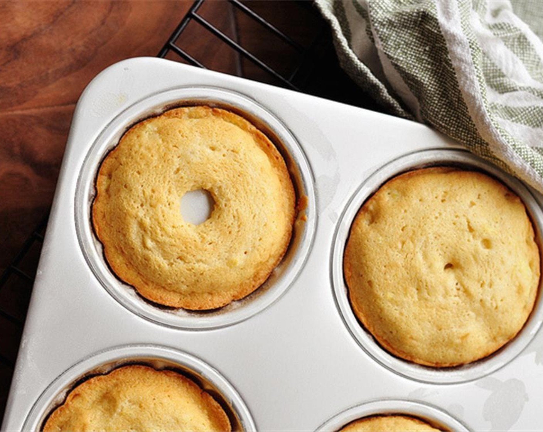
- I'd like to know the width of the baked donut at pixel column 162, row 223. Measure in centimetres.
- about 8.5 centimeters
- For this image, determine the depth of the baked donut at pixel column 162, row 223. Measure in centimetres.
- about 46.3 centimeters
